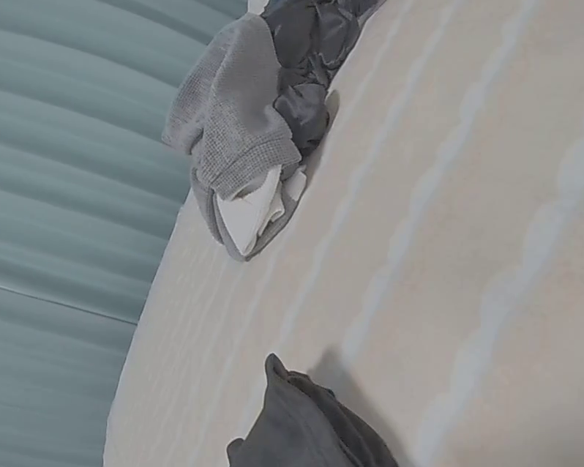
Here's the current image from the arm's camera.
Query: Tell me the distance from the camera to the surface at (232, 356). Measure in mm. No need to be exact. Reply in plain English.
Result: 344 mm.
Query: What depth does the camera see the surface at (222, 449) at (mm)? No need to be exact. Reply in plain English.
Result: The surface at (222, 449) sits about 287 mm away.
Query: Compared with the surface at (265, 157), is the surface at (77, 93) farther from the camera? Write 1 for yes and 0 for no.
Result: 1
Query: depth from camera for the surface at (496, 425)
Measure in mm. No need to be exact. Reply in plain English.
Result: It's 107 mm away.
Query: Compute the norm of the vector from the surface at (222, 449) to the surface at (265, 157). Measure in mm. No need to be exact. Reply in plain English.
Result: That's roughly 248 mm.
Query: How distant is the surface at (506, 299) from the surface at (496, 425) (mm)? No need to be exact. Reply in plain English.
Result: Roughly 47 mm in a straight line.
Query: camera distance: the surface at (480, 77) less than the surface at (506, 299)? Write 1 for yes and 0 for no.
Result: 0
